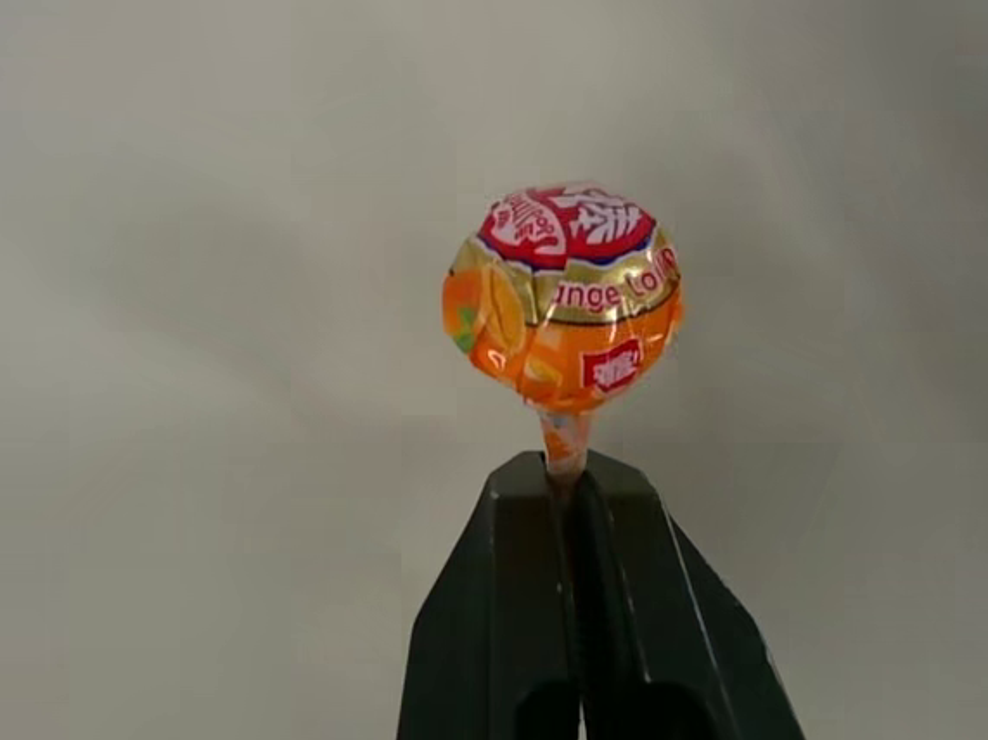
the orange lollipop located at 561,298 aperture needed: 2.7 centimeters
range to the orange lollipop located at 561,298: 7.6 centimeters
